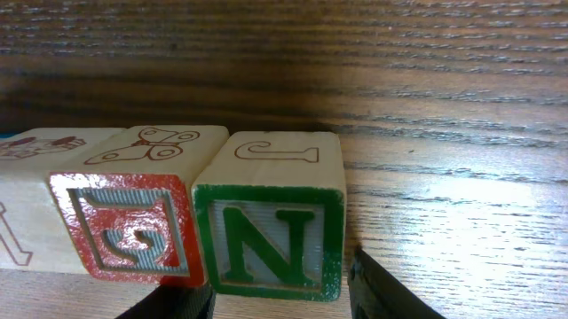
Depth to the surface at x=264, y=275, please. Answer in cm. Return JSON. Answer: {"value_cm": 6}
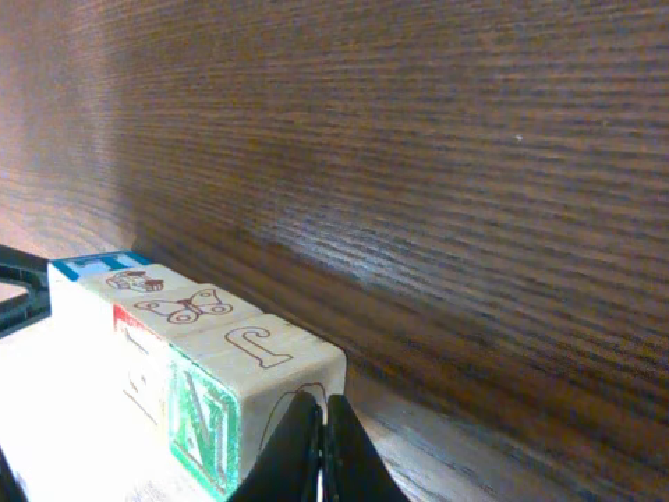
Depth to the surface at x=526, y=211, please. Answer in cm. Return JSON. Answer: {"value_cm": 8}
